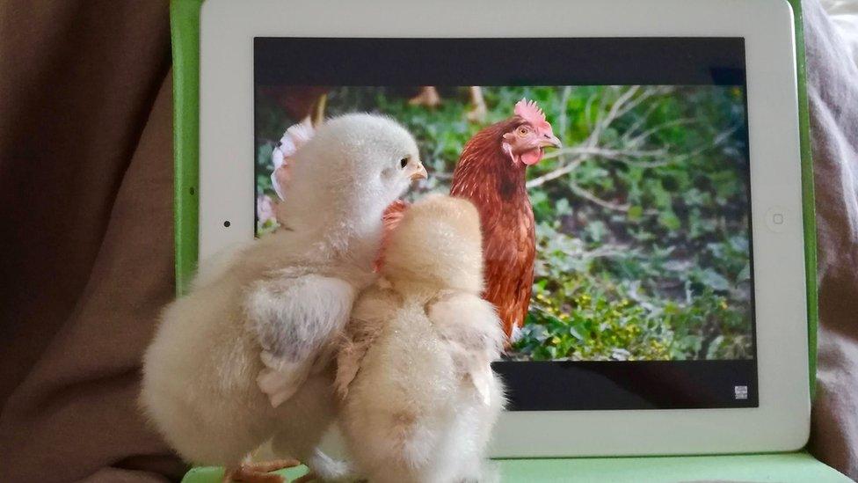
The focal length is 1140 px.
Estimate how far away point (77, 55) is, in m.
0.48
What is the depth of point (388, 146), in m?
0.38
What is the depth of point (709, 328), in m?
0.45
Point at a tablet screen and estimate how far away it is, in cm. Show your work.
Position in the image: (583, 188)
Opposite edges: (259, 37), (752, 318)
Apparent span = √((752 − 259)² + (318 − 37)²) = 567 px
Actual span ≈ 22.4 cm
Distance from the camera = focal length × actual span ÷ apparent span = 1140 × 22.4 ÷ 567 = 45.0 cm
